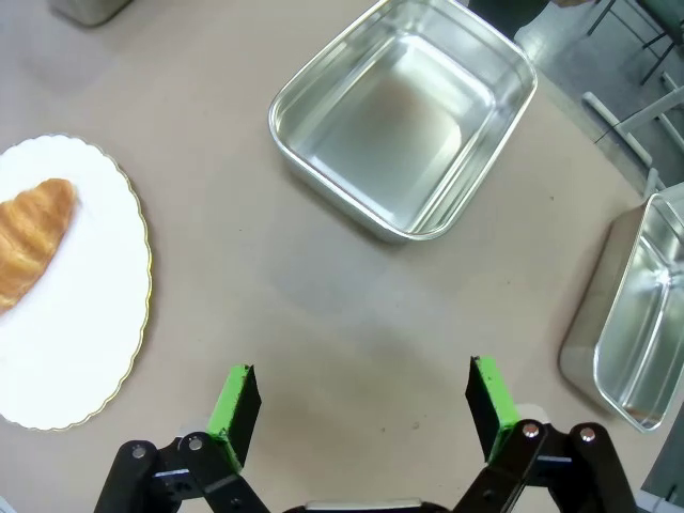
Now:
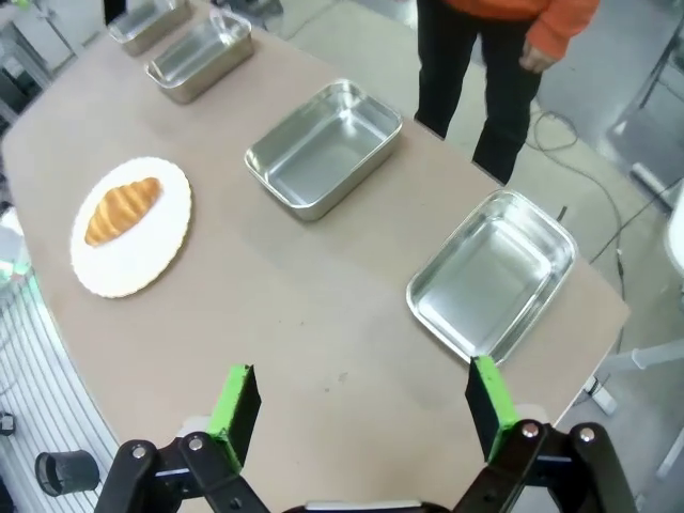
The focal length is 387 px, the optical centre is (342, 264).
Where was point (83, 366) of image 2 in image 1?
out of view
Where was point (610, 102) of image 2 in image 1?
[557, 26]
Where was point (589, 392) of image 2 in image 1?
hidden
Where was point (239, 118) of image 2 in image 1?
[207, 42]
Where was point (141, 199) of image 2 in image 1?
[42, 229]
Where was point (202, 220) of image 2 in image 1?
[174, 257]
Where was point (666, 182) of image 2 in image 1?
[616, 111]
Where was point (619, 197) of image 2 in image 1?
[573, 126]
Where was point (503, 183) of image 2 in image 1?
hidden
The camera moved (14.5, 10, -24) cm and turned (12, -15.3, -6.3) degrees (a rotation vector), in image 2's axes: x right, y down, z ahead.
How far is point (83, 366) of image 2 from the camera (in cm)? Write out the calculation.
Same point in image 1: out of view, so can't triangulate
Estimated depth: about 45.4 cm
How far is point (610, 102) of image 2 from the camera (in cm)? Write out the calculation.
Same point in image 1: (557, 26)
Lens distortion: too large to triangulate
Estimated depth: about 150.3 cm
